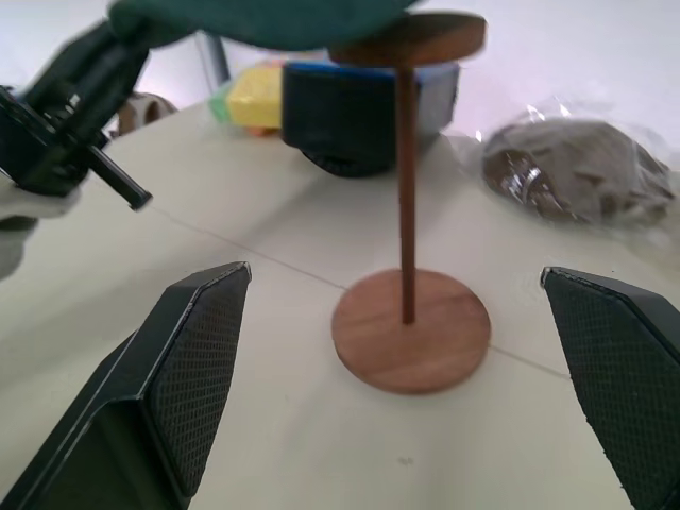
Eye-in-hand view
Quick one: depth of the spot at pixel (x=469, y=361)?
Approximately 340 millimeters.
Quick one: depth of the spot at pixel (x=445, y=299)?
Approximately 398 millimeters.
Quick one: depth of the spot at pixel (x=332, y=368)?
Approximately 360 millimeters.
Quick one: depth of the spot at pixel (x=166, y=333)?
Approximately 65 millimeters.
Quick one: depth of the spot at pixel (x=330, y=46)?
Approximately 226 millimeters.
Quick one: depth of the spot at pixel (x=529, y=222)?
Approximately 491 millimeters.
